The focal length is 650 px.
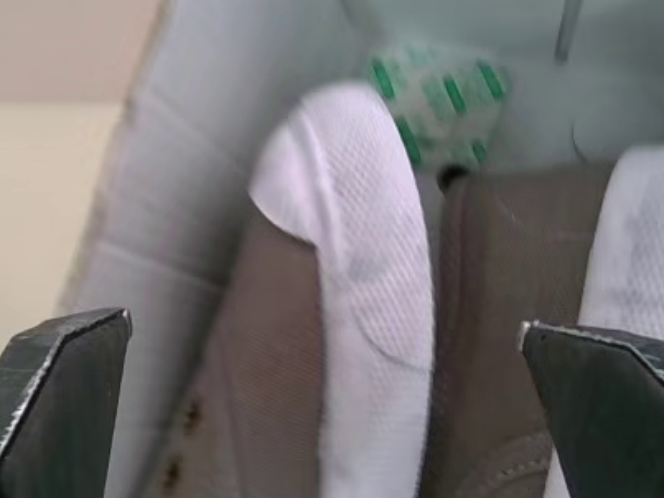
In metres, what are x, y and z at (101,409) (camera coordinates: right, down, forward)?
(-0.030, 0.021, 0.083)

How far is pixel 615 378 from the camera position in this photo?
80 millimetres

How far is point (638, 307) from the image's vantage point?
13.4 centimetres

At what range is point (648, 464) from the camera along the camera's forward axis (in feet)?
0.238

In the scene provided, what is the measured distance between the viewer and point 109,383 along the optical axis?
87mm

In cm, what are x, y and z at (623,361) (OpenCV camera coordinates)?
(3.4, 1.3, 7.8)

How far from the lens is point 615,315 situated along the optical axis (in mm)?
134

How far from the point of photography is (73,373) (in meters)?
0.073

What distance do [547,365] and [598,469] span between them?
1.8 cm

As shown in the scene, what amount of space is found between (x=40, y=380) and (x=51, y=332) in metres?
0.011

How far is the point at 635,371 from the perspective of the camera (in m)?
0.076

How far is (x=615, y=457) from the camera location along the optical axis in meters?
0.079
